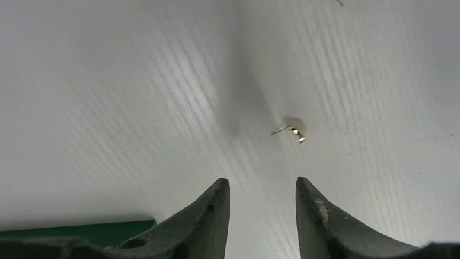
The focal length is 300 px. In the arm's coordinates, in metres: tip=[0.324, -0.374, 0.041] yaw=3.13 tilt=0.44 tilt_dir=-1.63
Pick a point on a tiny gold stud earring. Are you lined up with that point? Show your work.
Tiny gold stud earring: at (294, 125)
Going straight down, the gripper lands at: (261, 156)
Error right in the picture ≈ 0.019 m
Error up in the picture ≈ 0.019 m
Picture right, in the arm's axes = (cos(yaw), sin(yaw)) = (cos(3.13), sin(3.13)) = (-1.000, 0.012)
Picture up, in the arm's axes = (-sin(yaw), cos(yaw)) = (-0.012, -1.000)
Move = error right × picture right + error up × picture up = 0.019 × (-1.000, 0.012) + 0.019 × (-0.012, -1.000) = (-0.019, -0.019) m
Goal = tip + move = (0.324, -0.374) + (-0.019, -0.019) = (0.305, -0.393) m
Distance to move = √((-0.019)² + (-0.019)²) = 0.027 m
Lined up (within 0.02 m)? 0.027 ≥ 0.02, so no
